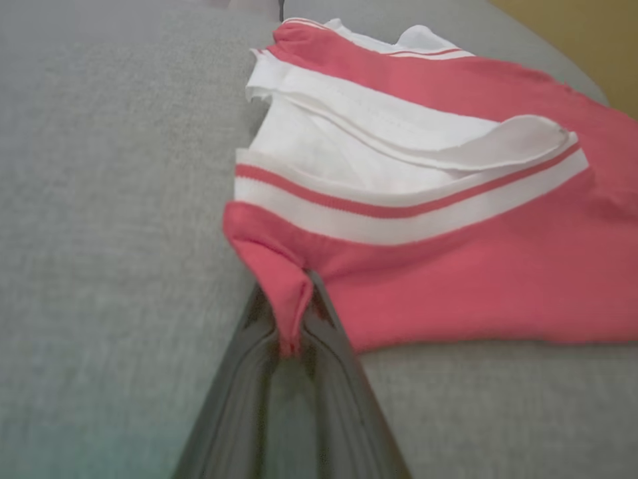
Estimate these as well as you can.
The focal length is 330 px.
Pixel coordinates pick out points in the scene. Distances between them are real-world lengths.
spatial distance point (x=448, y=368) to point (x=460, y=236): 2.1 inches
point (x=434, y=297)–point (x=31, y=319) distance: 4.8 inches
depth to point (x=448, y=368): 4.0 inches
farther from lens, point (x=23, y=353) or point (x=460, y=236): point (x=460, y=236)
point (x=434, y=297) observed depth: 4.5 inches
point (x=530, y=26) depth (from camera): 35.0 inches
